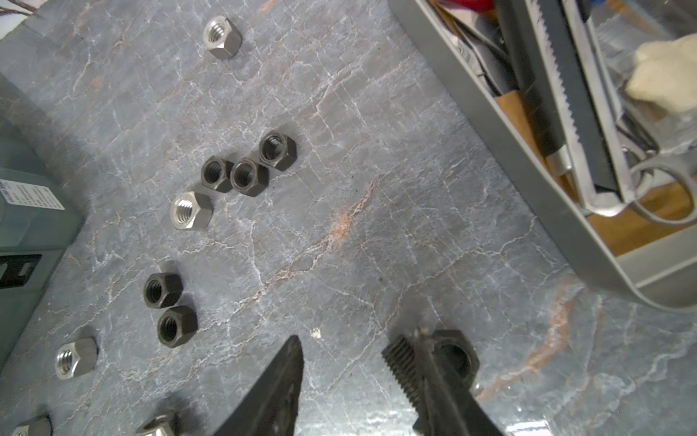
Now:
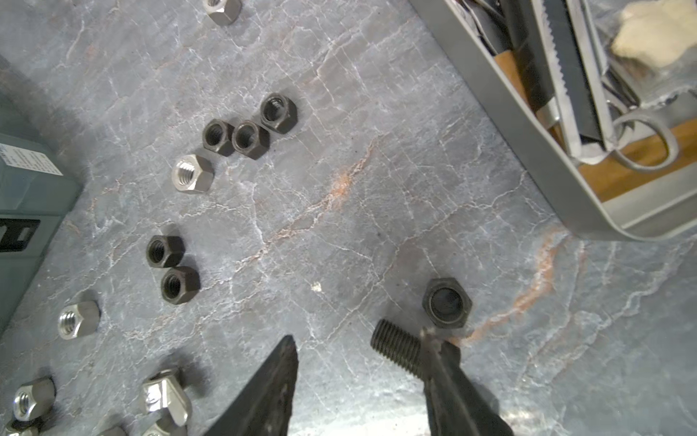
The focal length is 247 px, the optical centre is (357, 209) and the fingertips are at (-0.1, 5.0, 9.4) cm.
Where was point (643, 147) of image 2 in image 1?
[663, 194]
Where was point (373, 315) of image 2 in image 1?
[375, 366]
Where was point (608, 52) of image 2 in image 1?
[623, 95]
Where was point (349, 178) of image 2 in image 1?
[349, 218]
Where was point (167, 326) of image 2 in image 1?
[163, 367]
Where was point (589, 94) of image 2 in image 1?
[603, 141]
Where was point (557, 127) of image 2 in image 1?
[569, 176]
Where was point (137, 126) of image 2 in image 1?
[138, 160]
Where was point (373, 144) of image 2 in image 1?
[374, 184]
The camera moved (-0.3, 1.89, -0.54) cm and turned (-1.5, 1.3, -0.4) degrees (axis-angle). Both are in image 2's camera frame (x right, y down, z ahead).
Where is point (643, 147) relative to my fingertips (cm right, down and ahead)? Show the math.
In image 1: (663, 194)
Lens distortion: small
Without the rotation = (663, 194) rotated by (1.5, -1.3, 0.4) degrees = (650, 190)
Parallax in y = 190 − 147 = 43 px
Pixels from centre = 190 − 209 = -19 px
Depth = (focal length × move down − pixels from centre × move ahead) / parallax = (247 × 1.89 − (-19) × (-0.54)) / 43 = (466.83 − 10.26) / 43 = 456.57 / 43 = 10.6 cm
Right of the camera ≈ 12.3 cm
Down from the camera ≈ -2.5 cm
Offset = (right, down, depth) − fingertips = (12.3, -2.5, 10.6) − (-0.1, 5.0, 9.4) = (12.4, -7.5, 1.2) cm
If I closed now, would that point be between the fingertips? no
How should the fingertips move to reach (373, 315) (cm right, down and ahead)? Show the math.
In image 1: (375, 366)
Lens distortion: small
Without the rotation = (375, 366) rotated by (1.5, -1.3, 0.4) degrees = (368, 357)
Parallax in y = 357 − 315 = 42 px
Pixels from centre = 357 − 209 = 148 px
Depth = (focal length × move down − pixels from centre × move ahead) / parallax = (247 × 1.89 − 148 × (-0.54)) / 42 = (466.83 − (-79.92)) / 42 = 546.75 / 42 = 13.0 cm
Right of the camera ≈ 0.8 cm
Down from the camera ≈ 5.2 cm
Offset = (right, down, depth) − fingertips = (0.8, 5.2, 13.0) − (-0.1, 5.0, 9.4) = (0.9, 0.2, 3.6) cm
If I closed now, would that point be between the fingertips? no
